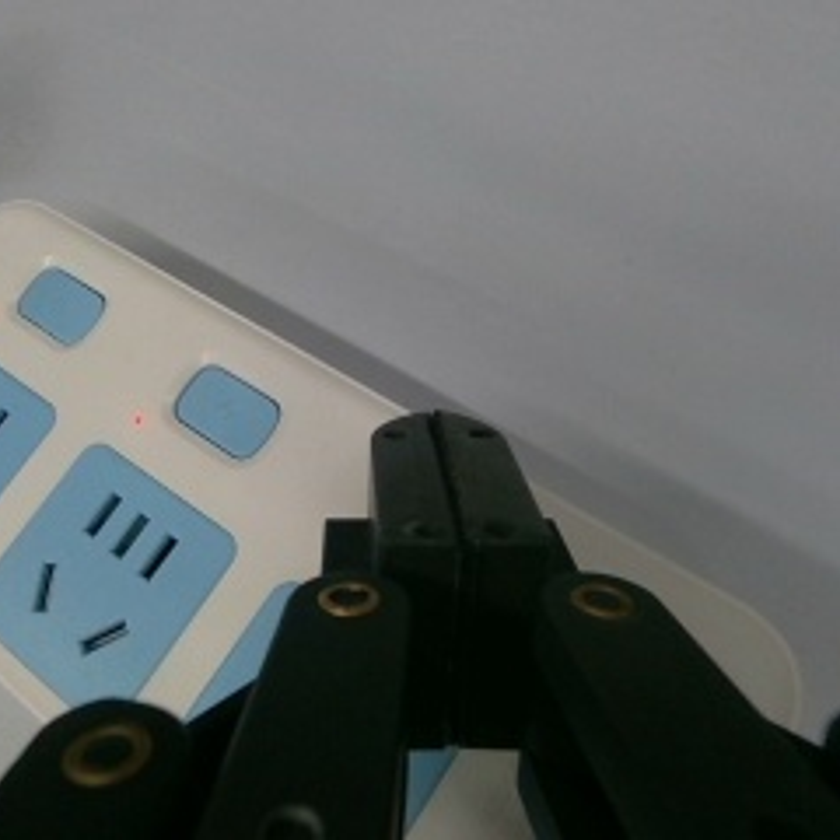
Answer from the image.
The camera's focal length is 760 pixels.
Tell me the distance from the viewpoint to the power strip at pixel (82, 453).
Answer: roughly 12.7 centimeters
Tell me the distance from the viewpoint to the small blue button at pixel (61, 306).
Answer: roughly 13.9 centimeters
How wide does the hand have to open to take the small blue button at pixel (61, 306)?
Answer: roughly 1.1 centimeters
